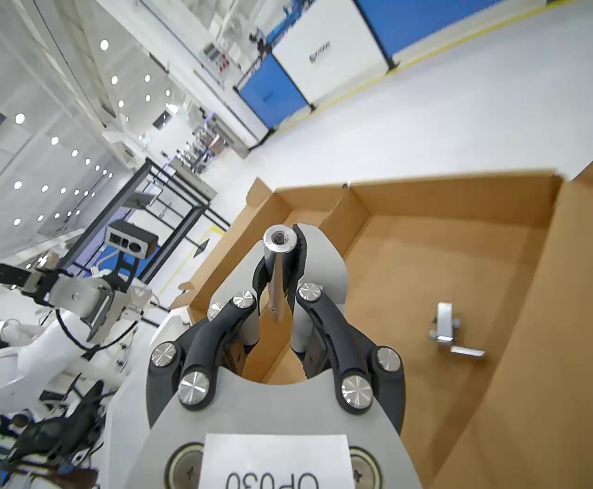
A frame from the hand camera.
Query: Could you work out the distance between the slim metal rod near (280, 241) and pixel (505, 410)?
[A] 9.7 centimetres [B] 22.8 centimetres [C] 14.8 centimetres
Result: [C] 14.8 centimetres
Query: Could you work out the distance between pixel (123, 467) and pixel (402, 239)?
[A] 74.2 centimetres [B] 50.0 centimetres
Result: [B] 50.0 centimetres
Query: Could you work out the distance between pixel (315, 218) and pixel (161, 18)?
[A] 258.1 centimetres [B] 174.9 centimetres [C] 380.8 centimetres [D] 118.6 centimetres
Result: [C] 380.8 centimetres
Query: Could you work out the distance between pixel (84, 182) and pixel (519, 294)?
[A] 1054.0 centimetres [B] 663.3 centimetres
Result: [B] 663.3 centimetres
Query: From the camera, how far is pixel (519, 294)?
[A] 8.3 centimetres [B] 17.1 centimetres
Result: [B] 17.1 centimetres
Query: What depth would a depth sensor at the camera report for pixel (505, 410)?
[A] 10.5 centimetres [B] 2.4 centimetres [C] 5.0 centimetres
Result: [A] 10.5 centimetres
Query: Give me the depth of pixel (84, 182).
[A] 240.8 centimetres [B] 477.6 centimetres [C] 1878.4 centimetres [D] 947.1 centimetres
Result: [B] 477.6 centimetres
